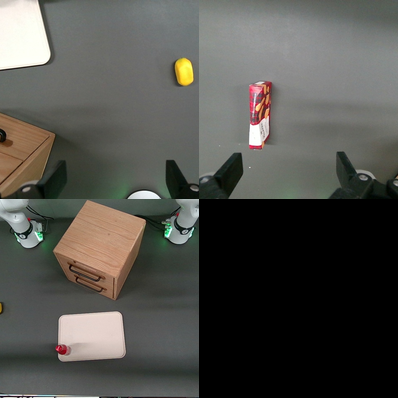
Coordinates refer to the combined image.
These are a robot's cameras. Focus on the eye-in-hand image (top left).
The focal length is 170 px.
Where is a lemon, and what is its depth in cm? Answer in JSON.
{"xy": [183, 71], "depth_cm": 47.6}
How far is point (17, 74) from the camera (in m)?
0.53
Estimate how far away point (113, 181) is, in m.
0.65
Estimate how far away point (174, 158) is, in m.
0.62
